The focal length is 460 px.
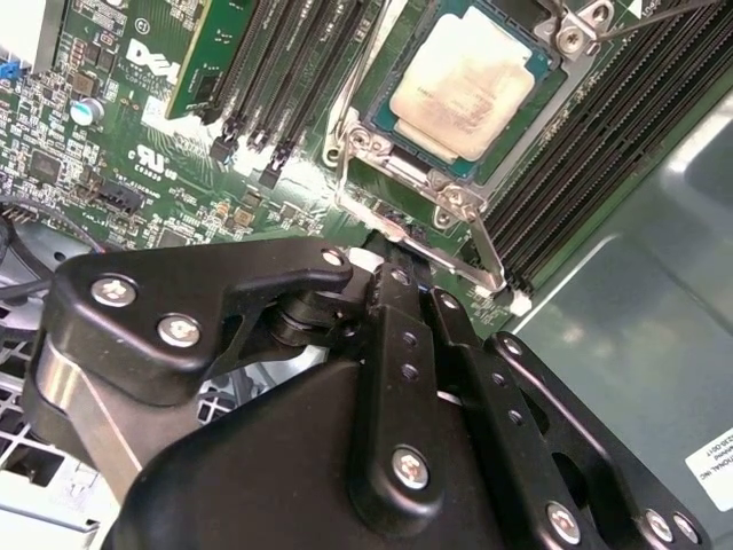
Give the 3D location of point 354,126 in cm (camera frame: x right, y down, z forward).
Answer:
(-0.4, -5.6, 17.5)

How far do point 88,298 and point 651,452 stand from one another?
0.525ft

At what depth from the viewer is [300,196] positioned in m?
0.197

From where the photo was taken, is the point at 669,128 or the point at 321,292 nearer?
the point at 321,292

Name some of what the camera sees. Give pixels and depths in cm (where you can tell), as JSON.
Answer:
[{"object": "thin silver wire locking lever", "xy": [448, 262]}, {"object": "small pale square cpu", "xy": [475, 80], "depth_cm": 16.4}, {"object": "thin metal cpu cover", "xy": [415, 163], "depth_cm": 18.4}]

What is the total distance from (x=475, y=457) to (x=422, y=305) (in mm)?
58

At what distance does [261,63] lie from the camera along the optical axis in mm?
166

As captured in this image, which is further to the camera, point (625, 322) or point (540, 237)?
point (540, 237)

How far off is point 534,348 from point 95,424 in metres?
0.188

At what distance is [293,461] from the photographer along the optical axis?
6.2cm

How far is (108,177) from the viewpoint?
19.2cm

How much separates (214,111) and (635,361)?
0.589 ft

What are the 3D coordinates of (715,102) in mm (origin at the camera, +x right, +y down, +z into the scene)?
(137, -67, 175)

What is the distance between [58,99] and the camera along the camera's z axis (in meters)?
0.174

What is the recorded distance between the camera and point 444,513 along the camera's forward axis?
0.215ft

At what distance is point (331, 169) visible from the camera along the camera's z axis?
190 mm

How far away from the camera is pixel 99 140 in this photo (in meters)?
0.183

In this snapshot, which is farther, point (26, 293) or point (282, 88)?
point (26, 293)
